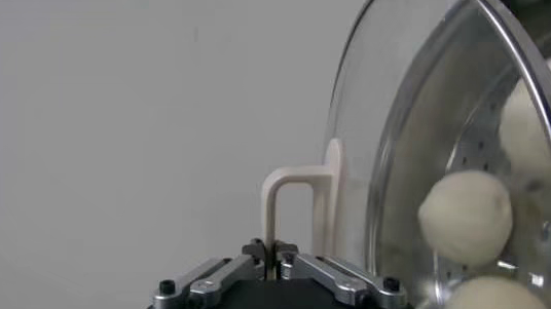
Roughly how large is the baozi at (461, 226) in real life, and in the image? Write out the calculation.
Actual span ≈ 7.5 cm
Endpoints: (446, 258), (488, 174)
Apparent span = √((488 − 446)² + (258 − 174)²) = 94 px
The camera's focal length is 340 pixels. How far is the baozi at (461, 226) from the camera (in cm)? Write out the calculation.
Depth = focal length × actual span / apparent span = 340 × 7.5 / 94 = 27.1 cm
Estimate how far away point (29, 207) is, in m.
0.534
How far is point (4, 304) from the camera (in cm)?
55.8
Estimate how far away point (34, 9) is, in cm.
49.5
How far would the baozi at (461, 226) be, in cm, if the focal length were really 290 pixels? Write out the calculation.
Depth = focal length × actual span / apparent span = 290 × 7.5 / 94 = 23.1 cm
